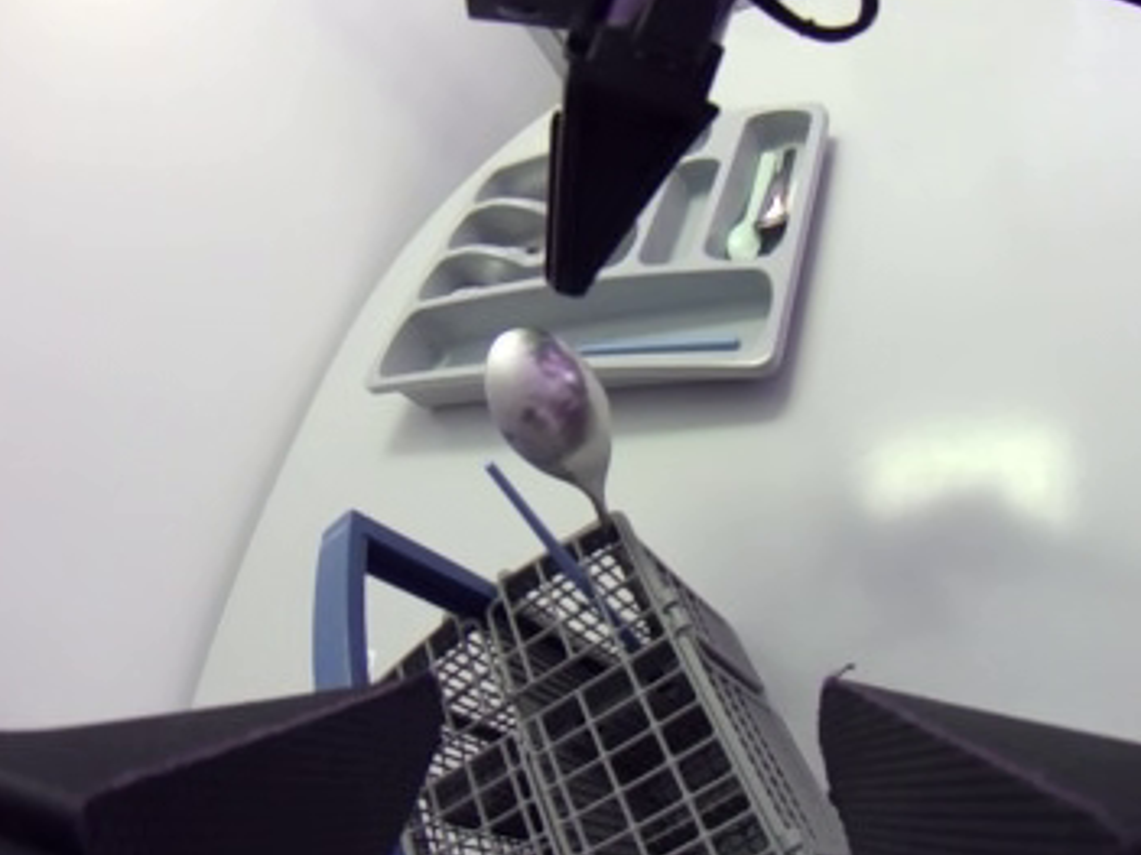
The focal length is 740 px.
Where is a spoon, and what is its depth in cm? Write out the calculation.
Location: (544, 394)
Endpoints: (491, 348), (606, 463)
Size in the image = √((606 - 491)² + (463 - 348)²) = 163 px
Actual size ≈ 6.3 cm
Distance = focal length · actual size / size in the image = 740 · 6.3 / 163 = 28.6 cm
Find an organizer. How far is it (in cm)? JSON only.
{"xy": [674, 297], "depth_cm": 51.0}
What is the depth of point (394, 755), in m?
0.09
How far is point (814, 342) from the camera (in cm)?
45.6
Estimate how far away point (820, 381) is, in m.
0.44
